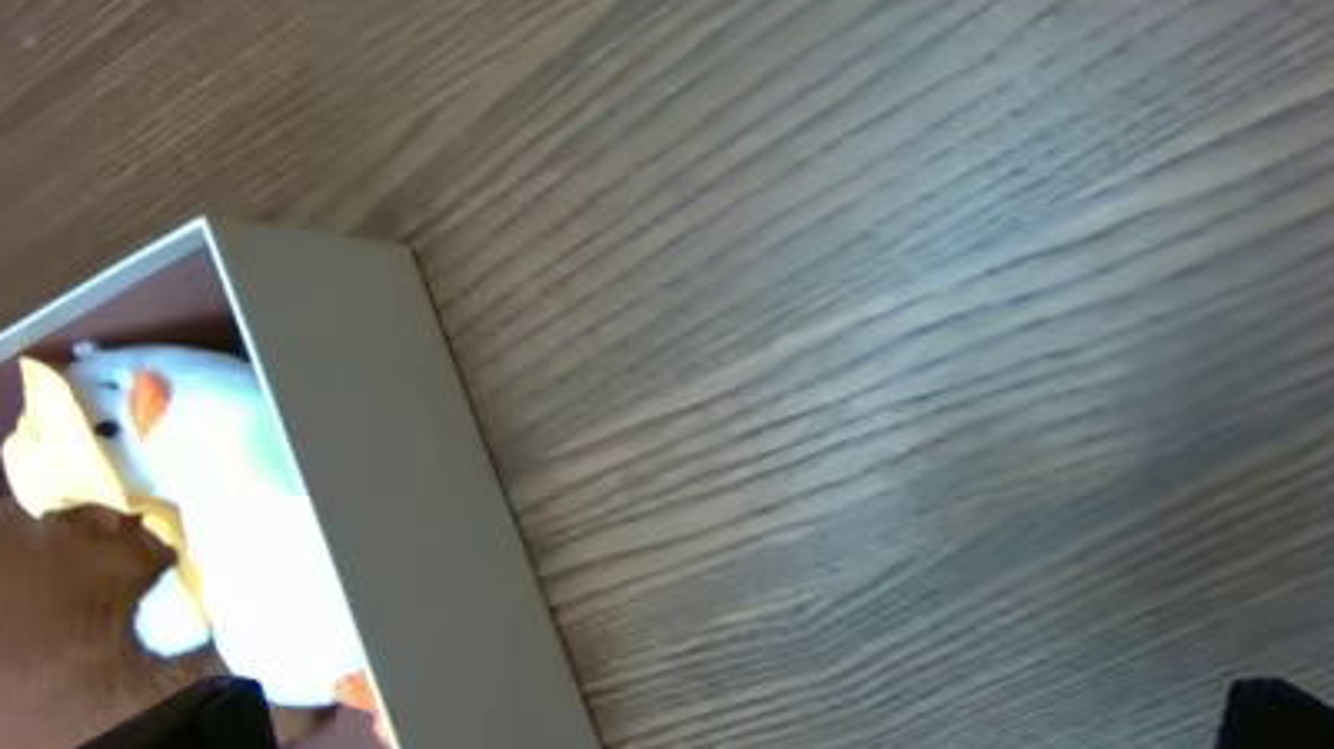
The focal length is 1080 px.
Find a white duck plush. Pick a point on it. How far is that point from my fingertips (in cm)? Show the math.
Where the fingertips would meet: at (723, 742), depth ≈ 9.5 cm
White duck plush: at (171, 397), depth ≈ 31.1 cm
Forward = object depth - fingertip depth = 31.1 - 9.5 = 21.6 cm
Right of the fingertips ≈ -16.0 cm
Down from the fingertips ≈ -2.0 cm
Distance = √(forward² + right² + down²) = √(21.6² + (-16.0)² + (-2.0)²) = 27.0 cm
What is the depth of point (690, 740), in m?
0.33
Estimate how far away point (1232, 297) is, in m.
0.29
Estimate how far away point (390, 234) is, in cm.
36.2
